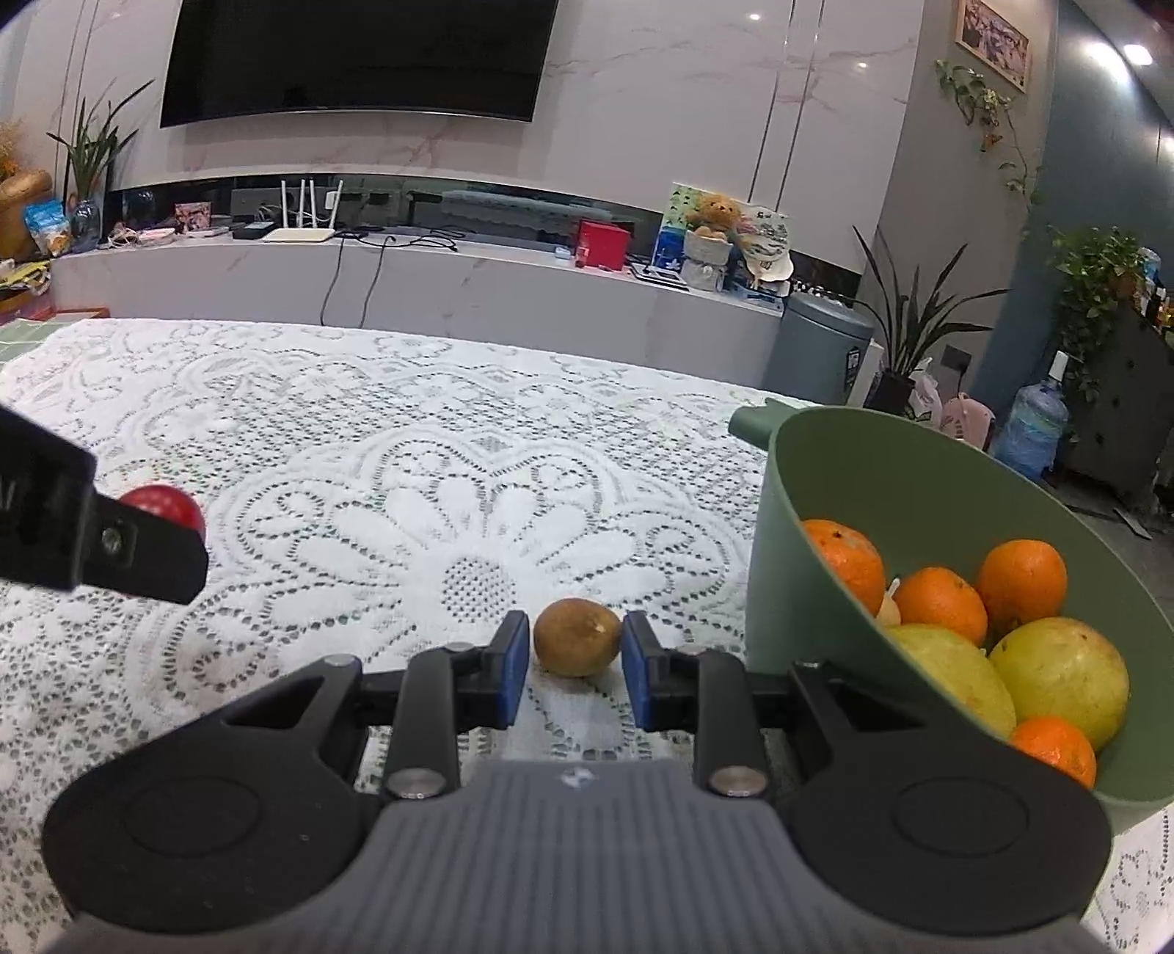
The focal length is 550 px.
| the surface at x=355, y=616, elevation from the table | 0.0cm |
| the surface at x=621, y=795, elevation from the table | 8.8cm |
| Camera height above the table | 14.3cm |
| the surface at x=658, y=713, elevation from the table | 5.9cm |
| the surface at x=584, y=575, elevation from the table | 0.0cm |
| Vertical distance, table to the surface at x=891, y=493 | 5.1cm |
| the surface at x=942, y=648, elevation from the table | 6.1cm |
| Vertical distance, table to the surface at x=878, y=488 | 5.2cm |
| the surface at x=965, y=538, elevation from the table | 4.4cm |
